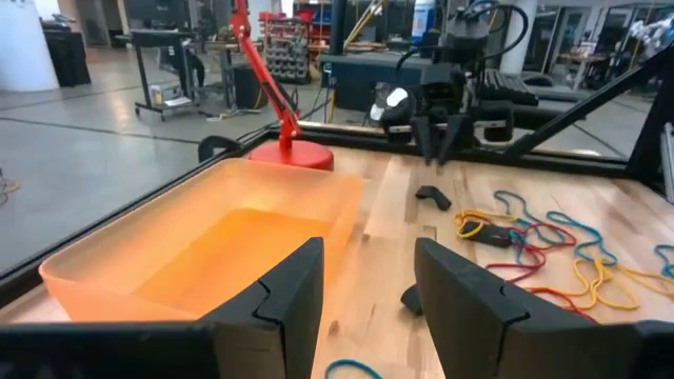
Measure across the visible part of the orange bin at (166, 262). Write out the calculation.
Actual span ≈ 28.3 cm
Edge pixels: (47, 287), (360, 195)
Span in pixels = √((360 - 47)² + (287 - 195)²) = 326 px
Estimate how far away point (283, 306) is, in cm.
6.3
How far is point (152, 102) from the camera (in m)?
3.976
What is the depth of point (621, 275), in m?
0.360
